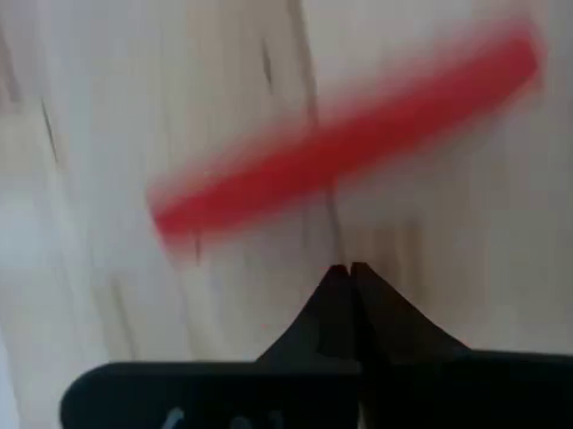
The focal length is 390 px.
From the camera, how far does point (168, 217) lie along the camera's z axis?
0.389 ft

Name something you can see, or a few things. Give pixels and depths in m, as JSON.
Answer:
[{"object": "red bar", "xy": [347, 132], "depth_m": 0.102}]

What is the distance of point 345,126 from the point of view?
10.2cm

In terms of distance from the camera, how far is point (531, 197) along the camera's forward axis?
0.092 metres

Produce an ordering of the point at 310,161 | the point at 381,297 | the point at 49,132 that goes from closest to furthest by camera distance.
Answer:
the point at 381,297, the point at 310,161, the point at 49,132

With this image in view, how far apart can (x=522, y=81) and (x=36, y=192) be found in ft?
0.484

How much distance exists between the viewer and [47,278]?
133mm

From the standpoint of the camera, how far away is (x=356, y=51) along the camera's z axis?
10.0 centimetres

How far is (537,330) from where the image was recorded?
0.310 ft

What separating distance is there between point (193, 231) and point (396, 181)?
0.199ft

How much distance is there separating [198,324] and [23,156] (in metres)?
0.081

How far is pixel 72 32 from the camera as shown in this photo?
12.2cm

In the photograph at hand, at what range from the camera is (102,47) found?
11.9 centimetres

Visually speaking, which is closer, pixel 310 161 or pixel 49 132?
pixel 310 161

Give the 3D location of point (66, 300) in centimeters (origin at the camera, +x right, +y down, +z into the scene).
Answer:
(-7.3, 2.9, 13.1)

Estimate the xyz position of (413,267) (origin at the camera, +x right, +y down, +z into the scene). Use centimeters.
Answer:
(3.4, 1.4, 10.1)

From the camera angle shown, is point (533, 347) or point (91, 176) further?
point (91, 176)

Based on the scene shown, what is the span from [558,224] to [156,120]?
0.369ft
